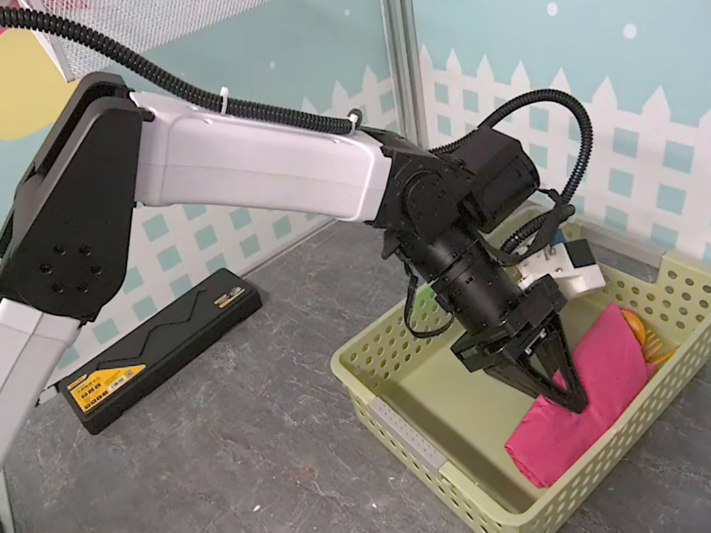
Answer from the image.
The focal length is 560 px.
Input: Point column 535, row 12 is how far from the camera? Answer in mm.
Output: 690 millimetres
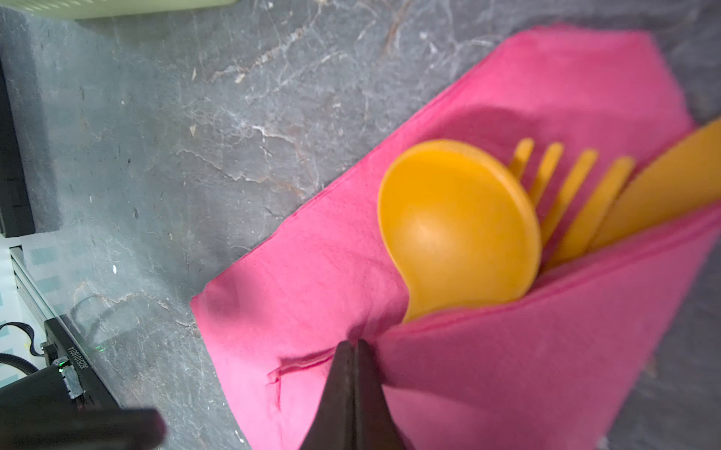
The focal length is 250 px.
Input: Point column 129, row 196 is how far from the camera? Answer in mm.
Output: 176 millimetres
